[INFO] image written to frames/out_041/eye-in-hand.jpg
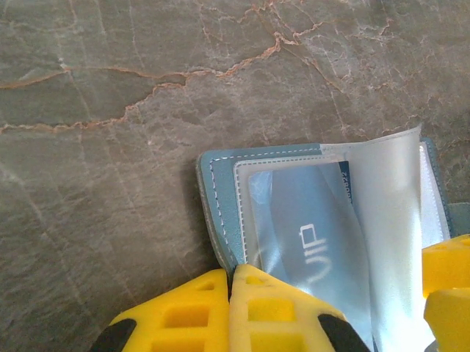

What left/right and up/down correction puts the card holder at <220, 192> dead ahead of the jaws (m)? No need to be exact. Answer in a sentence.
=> The end effector points straight at the card holder at <220, 192> after shifting 0.00m left and 0.03m up.
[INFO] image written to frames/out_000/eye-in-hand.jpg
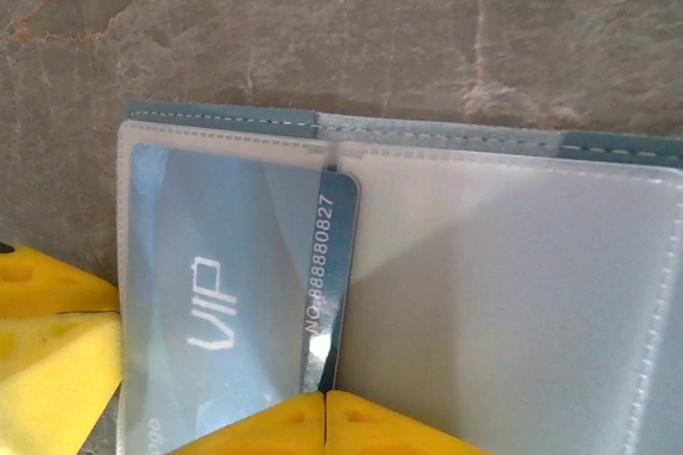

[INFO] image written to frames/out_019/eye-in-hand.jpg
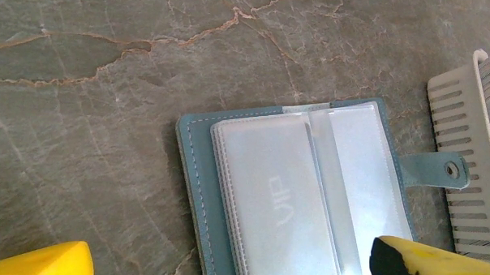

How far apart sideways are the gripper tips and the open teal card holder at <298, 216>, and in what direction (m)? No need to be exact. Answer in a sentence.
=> The lateral shift required before the jaws line up with the open teal card holder at <298, 216> is 0.03m right.
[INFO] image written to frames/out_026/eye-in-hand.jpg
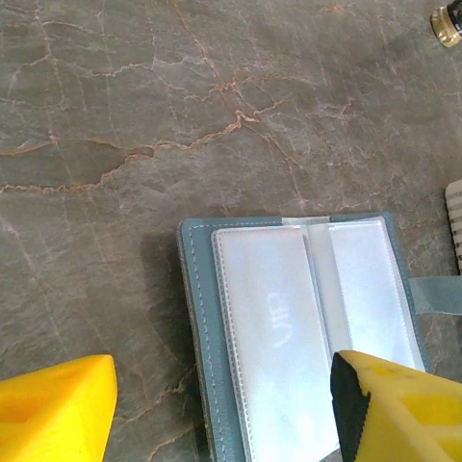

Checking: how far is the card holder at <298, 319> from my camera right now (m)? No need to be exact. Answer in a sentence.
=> The range from the camera to the card holder at <298, 319> is 0.16m.
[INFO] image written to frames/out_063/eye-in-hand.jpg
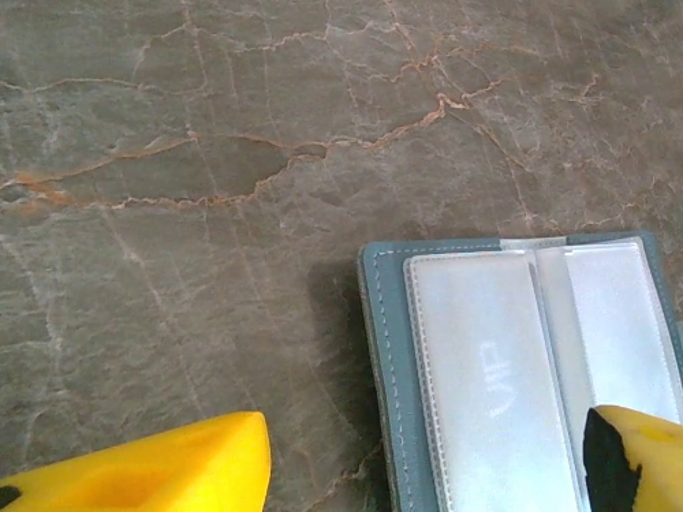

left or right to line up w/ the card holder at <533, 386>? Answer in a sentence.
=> The side of the gripper that the card holder at <533, 386> is on is the right.
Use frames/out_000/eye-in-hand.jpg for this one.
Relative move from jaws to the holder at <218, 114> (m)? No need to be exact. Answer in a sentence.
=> In the tool frame, the holder at <218, 114> is offset from the fingertips by 0.02m left, 0.05m up and 0.03m forward.
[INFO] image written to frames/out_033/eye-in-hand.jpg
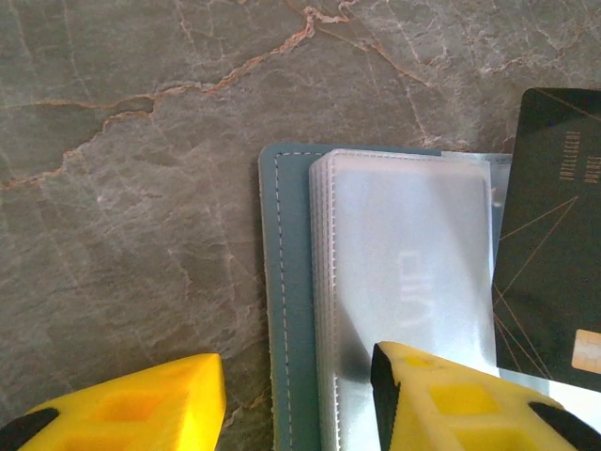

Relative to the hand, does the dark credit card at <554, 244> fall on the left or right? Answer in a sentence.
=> Measured against the claw, the dark credit card at <554, 244> lies right.
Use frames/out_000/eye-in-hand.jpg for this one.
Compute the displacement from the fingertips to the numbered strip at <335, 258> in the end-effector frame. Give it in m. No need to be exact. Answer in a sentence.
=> Your fingertips get to the numbered strip at <335, 258> if you move the hand 0.00m right, 0.03m up and 0.01m forward.
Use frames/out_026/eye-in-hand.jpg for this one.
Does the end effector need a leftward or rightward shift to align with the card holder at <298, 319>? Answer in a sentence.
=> With respect to the fingers, the card holder at <298, 319> is located on the right.
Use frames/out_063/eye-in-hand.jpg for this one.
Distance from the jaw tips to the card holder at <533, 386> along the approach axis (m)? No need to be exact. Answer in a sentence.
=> Only counting the approach direction, the card holder at <533, 386> is forward of the fingertip plane by 0.06m.
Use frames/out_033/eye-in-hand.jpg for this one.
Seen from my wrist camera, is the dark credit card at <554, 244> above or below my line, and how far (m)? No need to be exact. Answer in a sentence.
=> According to the wrist camera, the dark credit card at <554, 244> sits relative to the claw's center line at 0.02m up.
